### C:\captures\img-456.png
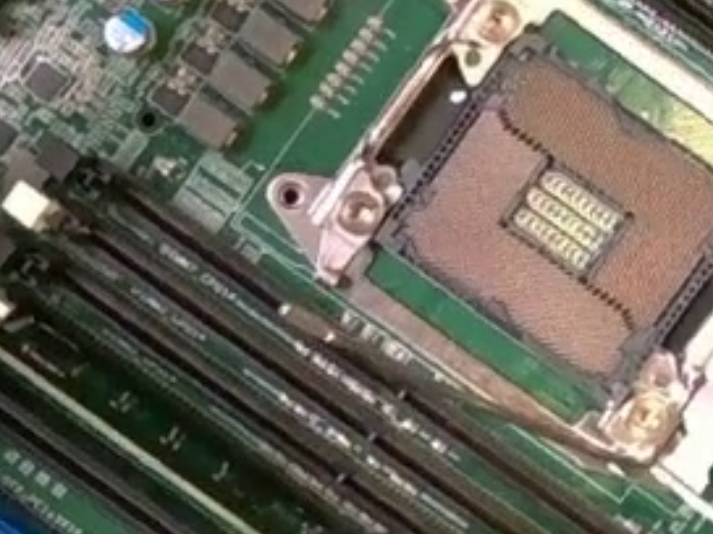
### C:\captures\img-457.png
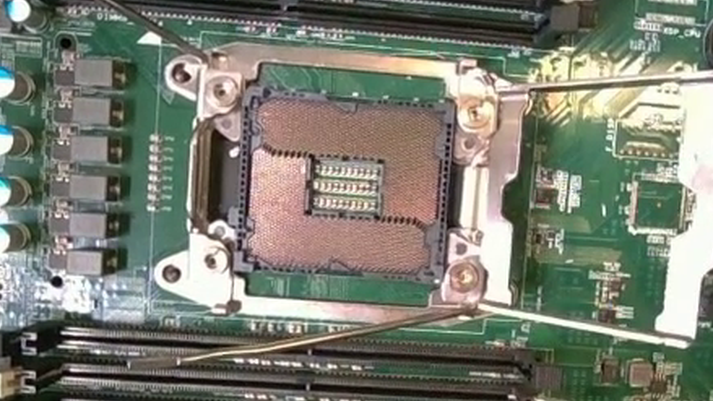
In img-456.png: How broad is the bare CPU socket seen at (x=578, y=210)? 5.8 cm.
